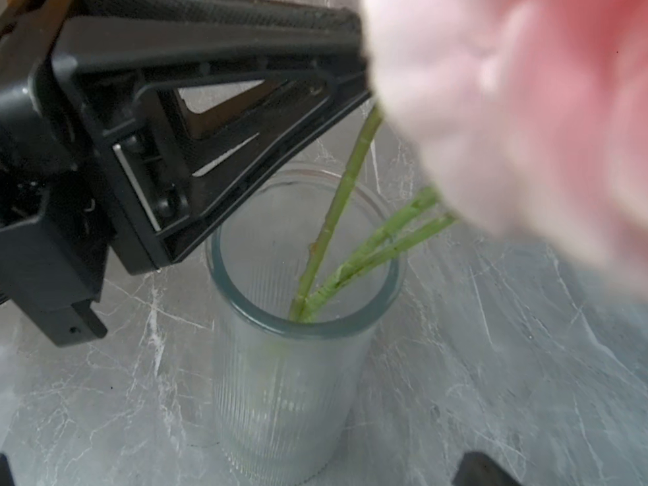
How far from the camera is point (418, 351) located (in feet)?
1.17

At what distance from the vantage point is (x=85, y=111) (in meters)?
0.09

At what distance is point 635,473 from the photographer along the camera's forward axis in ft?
1.10

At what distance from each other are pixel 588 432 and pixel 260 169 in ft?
1.05

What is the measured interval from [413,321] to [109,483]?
0.24 m

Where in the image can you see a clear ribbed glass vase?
(285, 386)

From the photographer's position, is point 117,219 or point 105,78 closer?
point 105,78

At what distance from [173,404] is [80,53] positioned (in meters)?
0.27

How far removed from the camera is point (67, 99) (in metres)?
0.09

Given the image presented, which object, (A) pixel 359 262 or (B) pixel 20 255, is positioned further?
(A) pixel 359 262

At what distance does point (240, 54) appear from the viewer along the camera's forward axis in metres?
0.10

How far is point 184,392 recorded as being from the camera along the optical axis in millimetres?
311

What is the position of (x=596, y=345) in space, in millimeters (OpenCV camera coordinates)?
(196, 70, 382)

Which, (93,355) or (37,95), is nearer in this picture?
(37,95)

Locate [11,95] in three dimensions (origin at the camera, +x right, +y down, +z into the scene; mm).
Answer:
(-65, -29, 81)

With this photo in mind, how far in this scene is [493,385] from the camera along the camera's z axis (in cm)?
35.2

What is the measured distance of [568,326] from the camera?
38.8 centimetres

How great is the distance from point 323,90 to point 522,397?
300 mm
